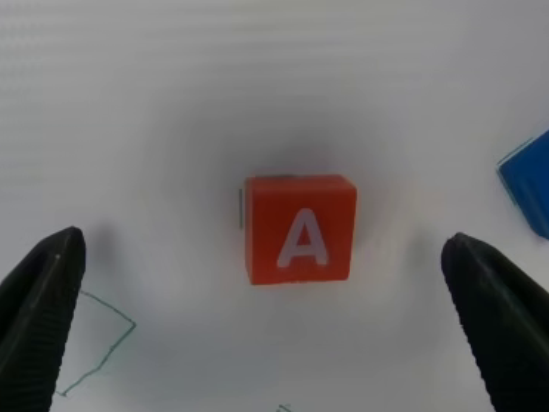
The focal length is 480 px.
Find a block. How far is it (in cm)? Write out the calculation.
Position in the image: (301, 229)
Opposite edges: (245, 229), (353, 229)
Apparent size = 353 - 245 = 108 px
True size ≈ 3.1 cm
Depth = focal length * true size / apparent size = 480 * 3.1 / 108 = 13.8 cm
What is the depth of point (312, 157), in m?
0.142
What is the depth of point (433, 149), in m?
0.145
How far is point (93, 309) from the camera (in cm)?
15.6
